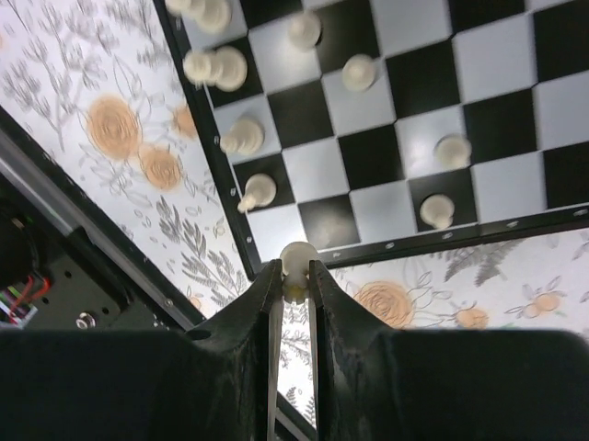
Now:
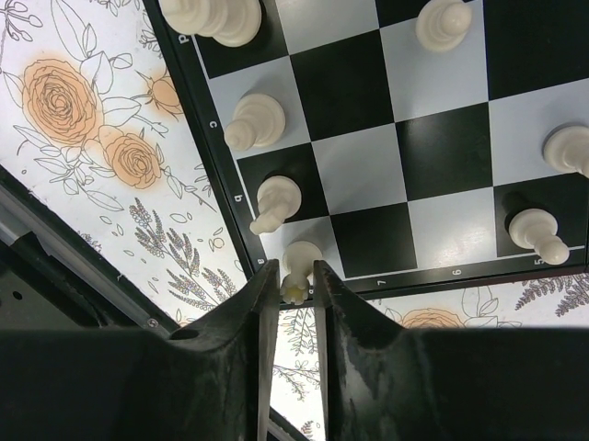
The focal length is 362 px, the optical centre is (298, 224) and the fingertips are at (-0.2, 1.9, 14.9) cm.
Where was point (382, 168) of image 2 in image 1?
[330, 168]
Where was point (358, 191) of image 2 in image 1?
[314, 184]
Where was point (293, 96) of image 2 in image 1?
[268, 121]
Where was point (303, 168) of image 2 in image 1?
[277, 169]
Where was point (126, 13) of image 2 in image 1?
[162, 69]
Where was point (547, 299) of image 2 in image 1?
[466, 272]
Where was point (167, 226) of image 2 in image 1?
[182, 218]
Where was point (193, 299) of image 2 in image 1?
[200, 278]
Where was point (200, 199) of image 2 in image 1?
[207, 196]
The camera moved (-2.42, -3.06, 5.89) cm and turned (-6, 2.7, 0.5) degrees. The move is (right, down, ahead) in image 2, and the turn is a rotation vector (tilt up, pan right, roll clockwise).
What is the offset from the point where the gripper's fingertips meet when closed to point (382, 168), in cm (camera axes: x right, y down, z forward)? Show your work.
In image 1: (330, 168)
Lens distortion: small
With the camera's turn undone = (330, 168) rotated by (6, -2.7, -0.5) degrees = (313, 128)
Parallax in x = 313 - 382 = -69 px
Pixels from centre = 313 - 298 = 15 px
Depth = (focal length * move right - pixels from centre * move ahead) / parallax = (362 * (-2.42) - 15 * 5.89) / (-69) = (-876.04 - 88.35) / (-69) = -964.39 / (-69) = 14.0 cm
Right of the camera = (x - centre x) * depth / focal length = (382 - 298) * 14.0 / 362 = 3.2 cm
Down from the camera = (y - centre y) * depth / focal length = (168 - 224) * 14.0 / 362 = -2.2 cm
From the fingertips = (right, down, depth) - fingertips = (3.2, -2.2, 14.0) - (-0.2, 1.9, 14.9) = (3.4, -4.1, -0.9) cm
If I closed now, would that point be between the fingertips? no
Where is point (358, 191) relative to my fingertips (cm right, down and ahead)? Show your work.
In image 1: (314, 184)
Lens distortion: small
With the camera's turn undone = (314, 184) rotated by (6, -2.7, -0.5) degrees = (297, 145)
Parallax in x = 297 - 358 = -61 px
Pixels from centre = 297 - 298 = -1 px
Depth = (focal length * move right - pixels from centre * move ahead) / parallax = (362 * (-2.42) - (-1) * 5.89) / (-61) = (-876.04 - (-5.89)) / (-61) = -870.15 / (-61) = 14.3 cm
Right of the camera = (x - centre x) * depth / focal length = (358 - 298) * 14.3 / 362 = 2.4 cm
Down from the camera = (y - centre y) * depth / focal length = (191 - 224) * 14.3 / 362 = -1.3 cm
From the fingertips = (right, down, depth) - fingertips = (2.4, -1.3, 14.3) - (-0.2, 1.9, 14.9) = (2.6, -3.2, -0.6) cm
If I closed now, would that point be between the fingertips? no
